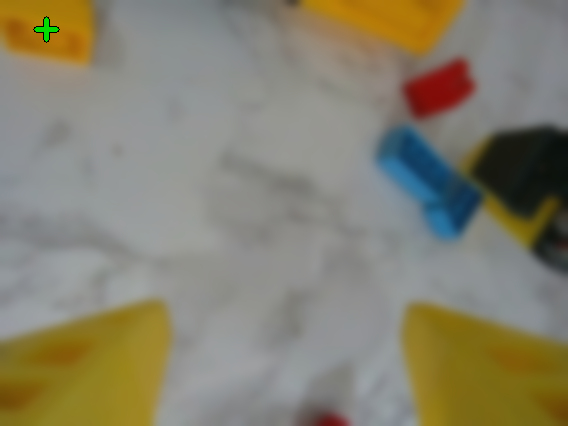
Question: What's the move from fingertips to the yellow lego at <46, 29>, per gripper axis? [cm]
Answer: Expressed in the hand's own frame, the displacement to the yellow lego at <46, 29> is 9.8 cm left, 6.8 cm up and 8.7 cm forward.

